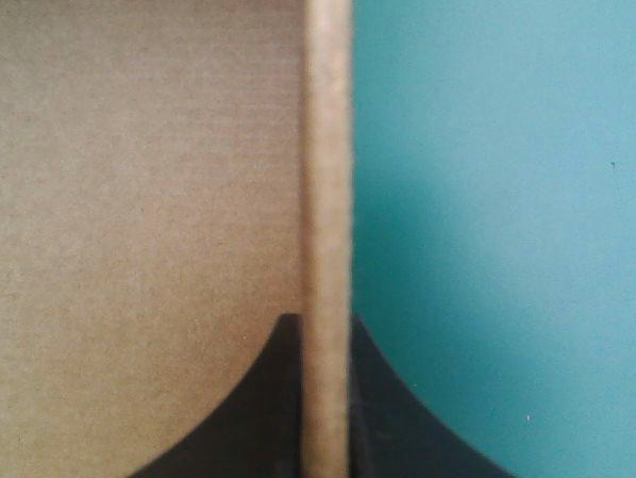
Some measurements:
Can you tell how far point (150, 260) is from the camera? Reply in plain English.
Approximately 15.6 centimetres.
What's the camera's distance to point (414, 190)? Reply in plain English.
26.6 centimetres from the camera.
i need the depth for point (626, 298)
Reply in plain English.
The depth is 23.3 centimetres.
